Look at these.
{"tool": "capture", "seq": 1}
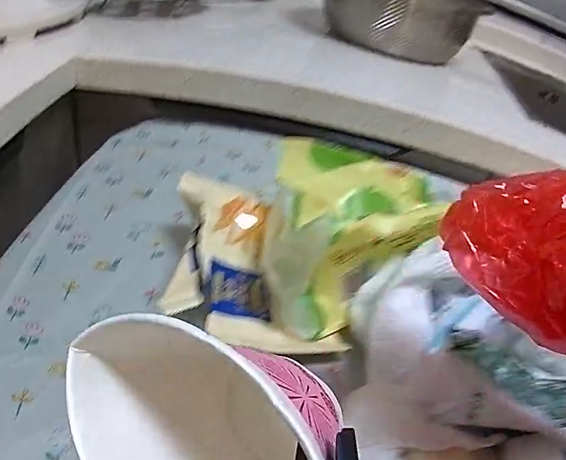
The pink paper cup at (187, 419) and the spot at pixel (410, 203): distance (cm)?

26.1 centimetres

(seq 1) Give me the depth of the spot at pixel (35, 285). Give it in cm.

32.1 centimetres

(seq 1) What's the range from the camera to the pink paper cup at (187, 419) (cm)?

12.9 centimetres

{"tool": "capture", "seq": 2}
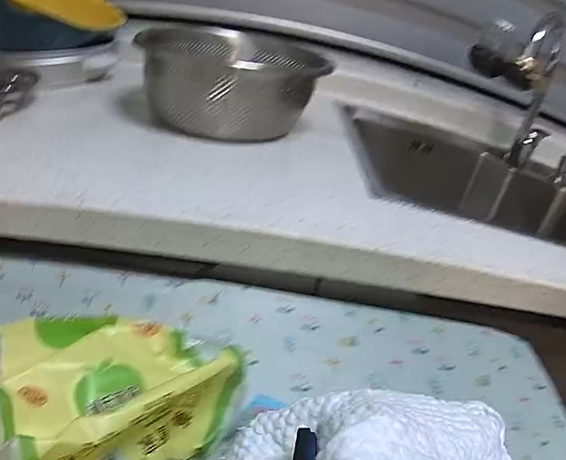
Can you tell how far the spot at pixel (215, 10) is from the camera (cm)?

89.4 centimetres

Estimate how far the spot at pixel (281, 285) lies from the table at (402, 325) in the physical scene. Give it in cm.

13.2 centimetres

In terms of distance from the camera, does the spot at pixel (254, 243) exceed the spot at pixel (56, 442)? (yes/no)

yes

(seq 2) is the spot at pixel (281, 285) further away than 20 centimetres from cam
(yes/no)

yes

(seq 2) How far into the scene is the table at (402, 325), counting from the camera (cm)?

46.7 centimetres

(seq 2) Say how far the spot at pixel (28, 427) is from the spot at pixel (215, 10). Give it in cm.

87.9 centimetres

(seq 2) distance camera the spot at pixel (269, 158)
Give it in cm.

58.4 centimetres

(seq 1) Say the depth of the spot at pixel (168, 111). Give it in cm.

53.4 centimetres

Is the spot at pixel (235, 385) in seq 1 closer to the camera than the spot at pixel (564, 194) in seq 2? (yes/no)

yes

